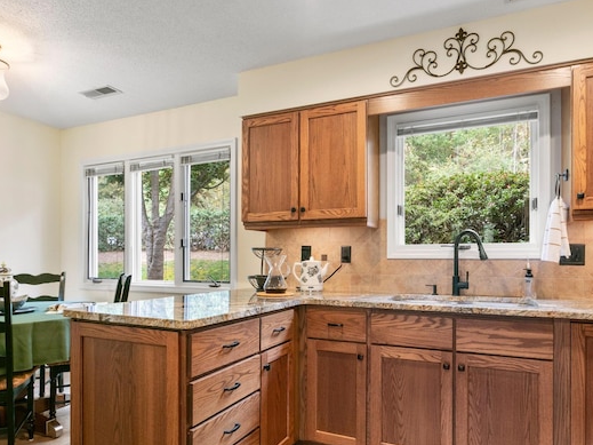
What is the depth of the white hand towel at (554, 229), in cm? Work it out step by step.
Edge pixels: (558, 196), (555, 262)
Real size ~ 37.9 cm
Size in the image = sqrt((558 - 555)**2 + (262 - 196)**2) = 66 px
Focal length ~ 390 px
Depth = focal length * real size / size in the image = 390 * 37.9 / 66 = 224.0 cm
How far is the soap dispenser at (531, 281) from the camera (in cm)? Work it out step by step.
Edge pixels: (528, 261), (530, 303)
Real size ~ 25.6 cm
Size in the image = sqrt((530 - 528)**2 + (303 - 261)**2) = 42 px
Depth = focal length * real size / size in the image = 390 * 25.6 / 42 = 237.7 cm
